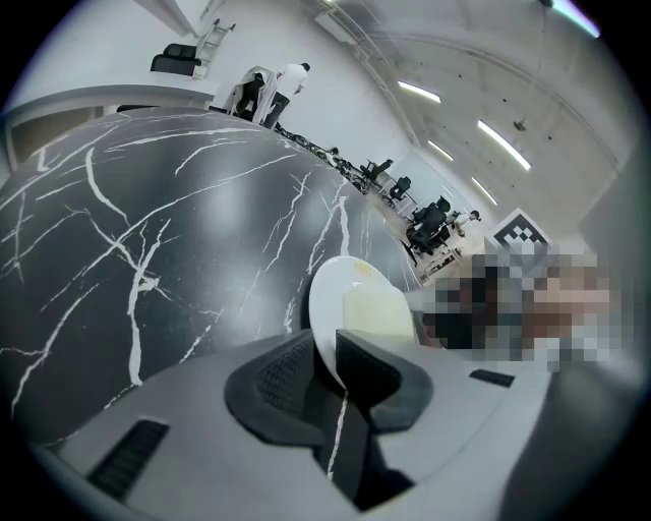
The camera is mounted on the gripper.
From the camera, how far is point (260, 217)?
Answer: 0.156 m.
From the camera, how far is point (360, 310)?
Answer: 0.140 m.
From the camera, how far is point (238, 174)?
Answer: 0.177 m.
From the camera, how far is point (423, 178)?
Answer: 4.875 m.
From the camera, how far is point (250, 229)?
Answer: 0.139 m.
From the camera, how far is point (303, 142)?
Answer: 3.072 m.
